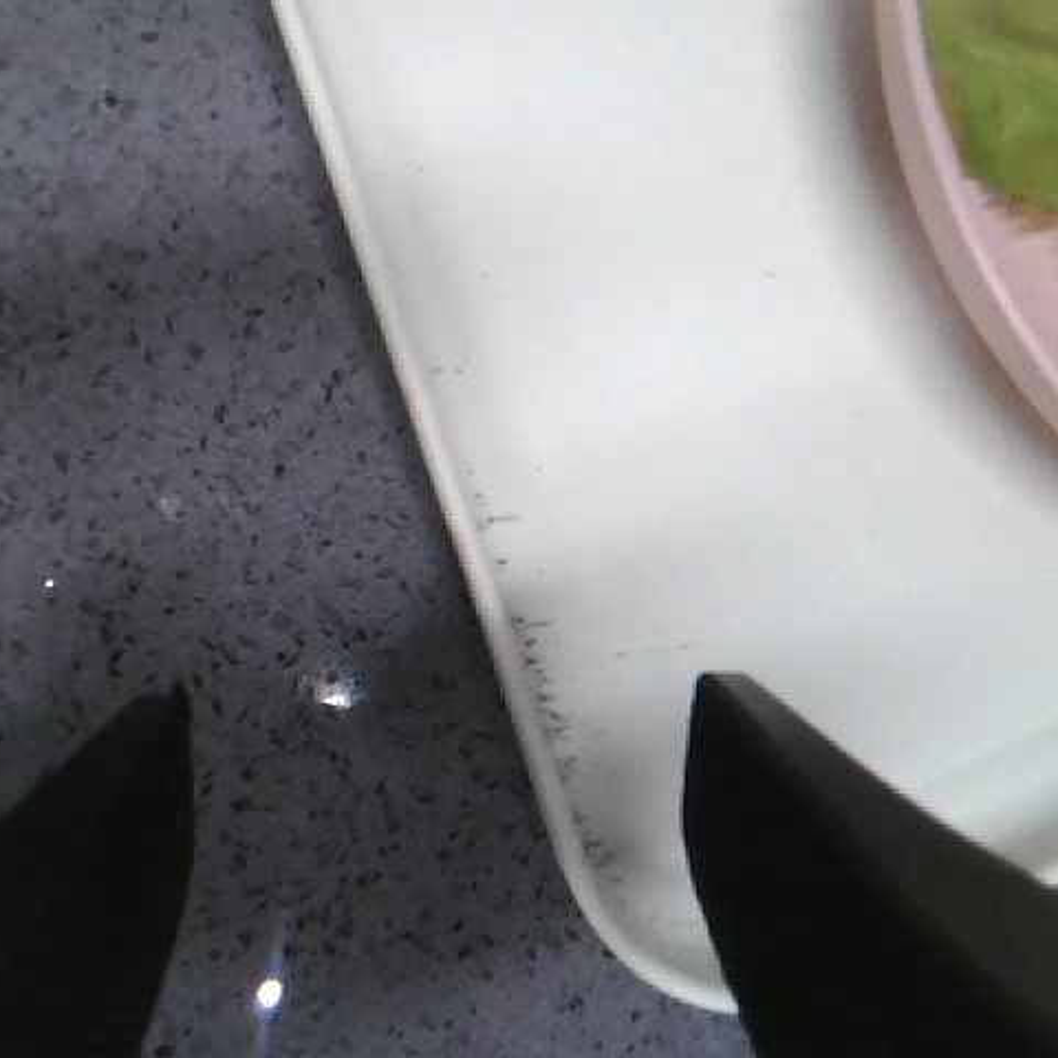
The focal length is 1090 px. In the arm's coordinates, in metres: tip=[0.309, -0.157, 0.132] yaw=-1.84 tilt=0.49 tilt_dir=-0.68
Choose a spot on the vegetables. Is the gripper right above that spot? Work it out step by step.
Vegetables: at (1054, 113)
Where the gripper would land: (358, 696)
Gap right in the picture ≈ 0.117 m
Gap up in the picture ≈ 0.098 m
Picture right, in the arm's axes = (cos(yaw), sin(yaw)) = (cos(-1.84), sin(-1.84)) = (-0.266, -0.964)
Picture up, in the arm's axes = (-sin(yaw), cos(yaw)) = (0.964, -0.266)
Move = gap right · picture right + gap up · picture up = 0.117 · (-0.266, -0.964) + 0.098 · (0.964, -0.266) = (0.063, -0.139) m
New position = tip + move = (0.309, -0.157) + (0.063, -0.139) = (0.372, -0.296) m
Distance to move = √(0.063² + (-0.139)²) = 0.153 m
Lined up (within 0.02 m)? 0.153 ≥ 0.02, so no
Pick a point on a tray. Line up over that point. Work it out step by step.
Tray: at (702, 331)
Where the gripper would land: (358, 696)
Gap right in the picture ≈ 0.057 m
Gap up in the picture ≈ 0.059 m
Picture right, in the arm's axes = (cos(yaw), sin(yaw)) = (cos(-1.84), sin(-1.84)) = (-0.266, -0.964)
Picture up, in the arm's axes = (-sin(yaw), cos(yaw)) = (0.964, -0.266)
Move = gap right · picture right + gap up · picture up = 0.057 · (-0.266, -0.964) + 0.059 · (0.964, -0.266) = (0.042, -0.071) m
New position = tip + move = (0.309, -0.157) + (0.042, -0.071) = (0.351, -0.228) m
Distance to move = √(0.042² + (-0.071)²) = 0.082 m
Lined up before the move (within 0.02 m)? 0.082 ≥ 0.02, so no
